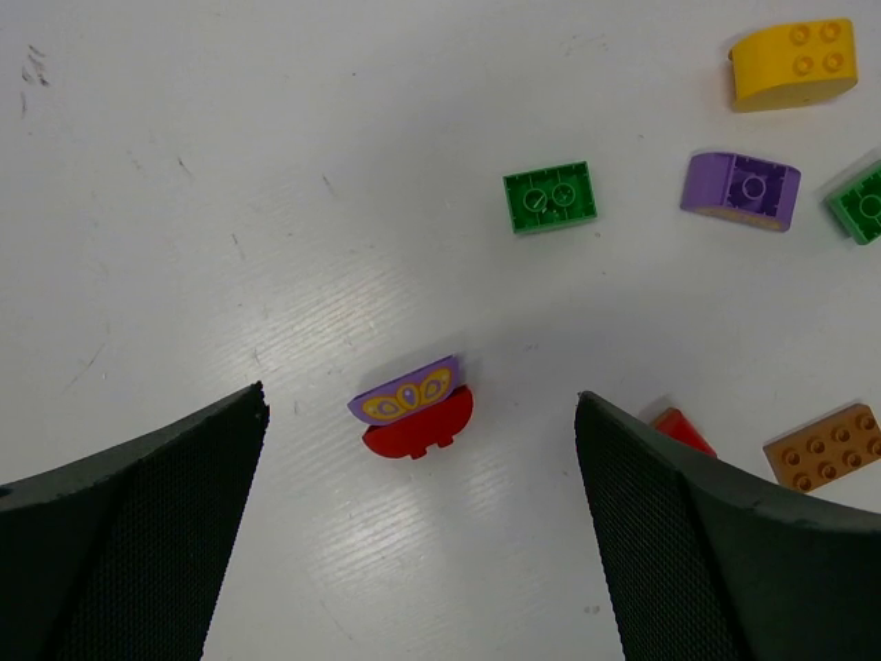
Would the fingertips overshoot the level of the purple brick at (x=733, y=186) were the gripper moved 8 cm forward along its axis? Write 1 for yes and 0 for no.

0

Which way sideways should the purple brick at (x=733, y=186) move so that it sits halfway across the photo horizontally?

left

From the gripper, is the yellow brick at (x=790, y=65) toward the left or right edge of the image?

right

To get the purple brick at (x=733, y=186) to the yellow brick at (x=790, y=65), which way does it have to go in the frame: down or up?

up

